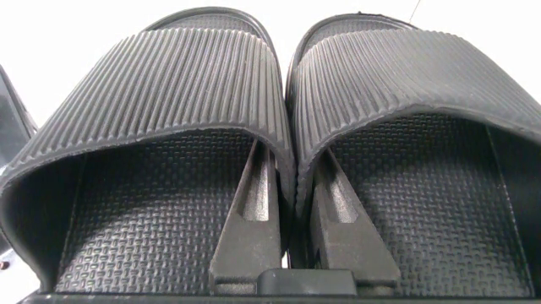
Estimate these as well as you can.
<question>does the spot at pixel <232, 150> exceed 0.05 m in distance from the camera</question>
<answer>Yes</answer>
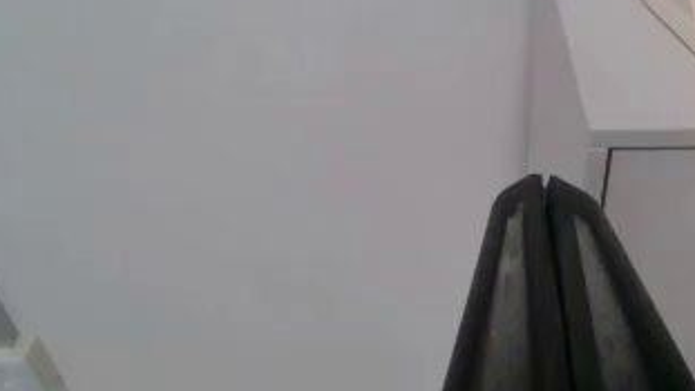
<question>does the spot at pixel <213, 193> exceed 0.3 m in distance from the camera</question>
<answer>Yes</answer>
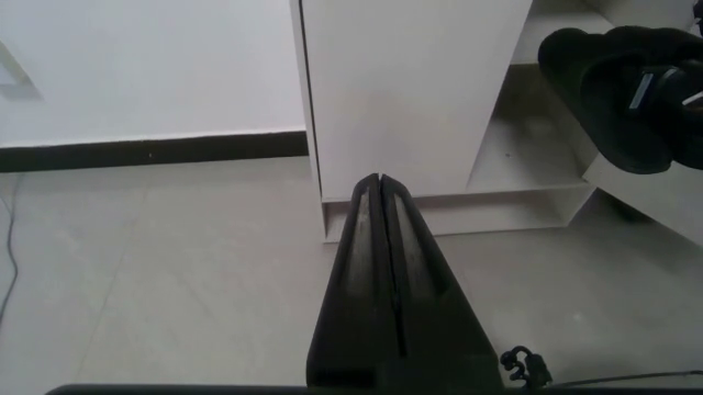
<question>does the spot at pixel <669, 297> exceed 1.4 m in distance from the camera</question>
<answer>No</answer>
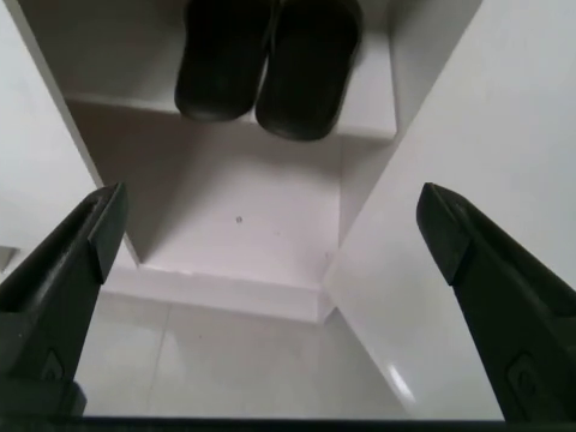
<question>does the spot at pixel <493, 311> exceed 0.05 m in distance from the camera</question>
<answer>Yes</answer>
